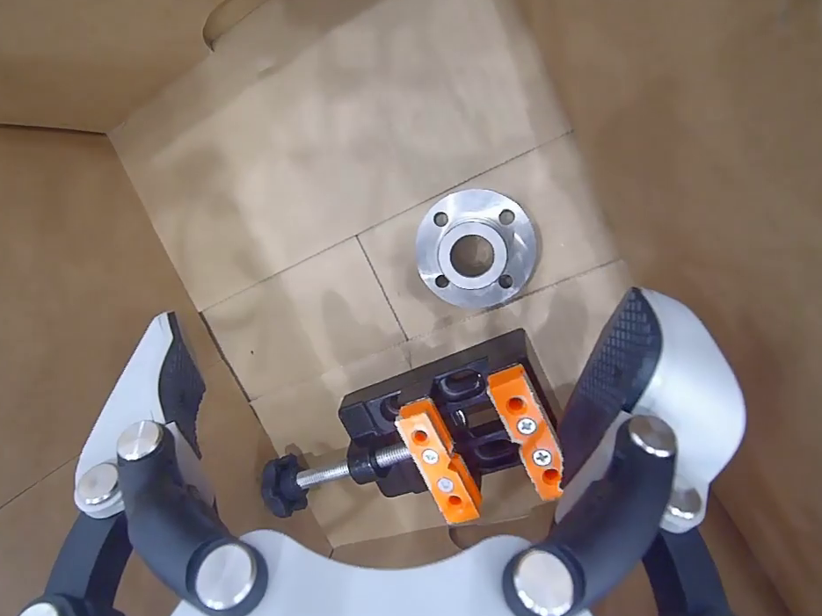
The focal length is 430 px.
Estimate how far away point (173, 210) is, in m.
0.25
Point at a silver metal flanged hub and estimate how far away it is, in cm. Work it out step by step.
Position in the image: (476, 241)
Endpoints: (416, 248), (537, 248)
Size in the image = 537 − 416 = 121 px
Actual size ≈ 5.8 cm
Distance = focal length × actual size / size in the image = 430 × 5.8 / 121 = 20.6 cm
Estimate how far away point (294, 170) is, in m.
0.23
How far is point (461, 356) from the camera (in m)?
0.22
